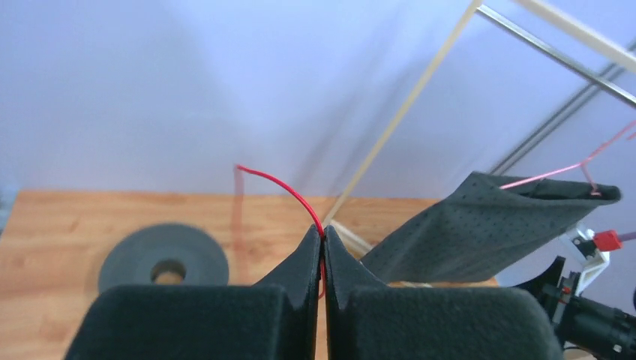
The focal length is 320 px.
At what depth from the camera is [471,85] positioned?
2.255ft

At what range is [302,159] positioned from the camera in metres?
0.74

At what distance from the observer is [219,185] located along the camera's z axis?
74.0cm

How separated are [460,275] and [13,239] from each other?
88.3 cm

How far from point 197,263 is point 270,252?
0.573 feet

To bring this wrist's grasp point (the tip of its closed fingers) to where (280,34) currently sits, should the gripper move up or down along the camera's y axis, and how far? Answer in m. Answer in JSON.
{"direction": "up", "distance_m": 0.248}

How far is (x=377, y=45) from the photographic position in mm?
555

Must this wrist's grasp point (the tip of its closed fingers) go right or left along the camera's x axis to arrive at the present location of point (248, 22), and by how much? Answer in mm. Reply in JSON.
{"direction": "left", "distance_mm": 109}

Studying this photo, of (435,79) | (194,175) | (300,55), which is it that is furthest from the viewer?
(194,175)

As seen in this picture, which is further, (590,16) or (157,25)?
(590,16)

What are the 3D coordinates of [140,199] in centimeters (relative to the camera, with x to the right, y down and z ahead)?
(-39.0, 3.4, 68.3)

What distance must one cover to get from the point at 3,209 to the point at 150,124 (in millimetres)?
328

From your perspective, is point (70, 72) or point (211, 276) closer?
point (70, 72)

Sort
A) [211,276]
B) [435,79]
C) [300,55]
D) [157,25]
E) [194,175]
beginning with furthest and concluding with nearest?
[194,175] → [435,79] → [211,276] → [300,55] → [157,25]

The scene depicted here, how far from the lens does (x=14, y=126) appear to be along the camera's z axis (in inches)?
19.79

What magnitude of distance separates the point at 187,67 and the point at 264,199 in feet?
1.24

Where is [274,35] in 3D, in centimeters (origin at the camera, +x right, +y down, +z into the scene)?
(-7.6, -22.7, 49.5)

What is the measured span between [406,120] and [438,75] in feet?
0.40

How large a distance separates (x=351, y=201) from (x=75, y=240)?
621 mm

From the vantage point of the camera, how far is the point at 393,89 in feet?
2.11

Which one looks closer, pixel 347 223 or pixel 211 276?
pixel 211 276

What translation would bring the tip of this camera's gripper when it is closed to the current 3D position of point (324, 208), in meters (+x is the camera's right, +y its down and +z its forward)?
(0.002, 0.048, 0.702)

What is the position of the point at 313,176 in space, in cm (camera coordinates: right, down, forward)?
(-2.5, -1.7, 80.6)

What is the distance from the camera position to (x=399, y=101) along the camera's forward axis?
2.202 ft

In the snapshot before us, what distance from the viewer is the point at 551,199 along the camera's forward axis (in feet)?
1.72

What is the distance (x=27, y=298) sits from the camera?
510 millimetres

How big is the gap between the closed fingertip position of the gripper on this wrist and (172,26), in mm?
435
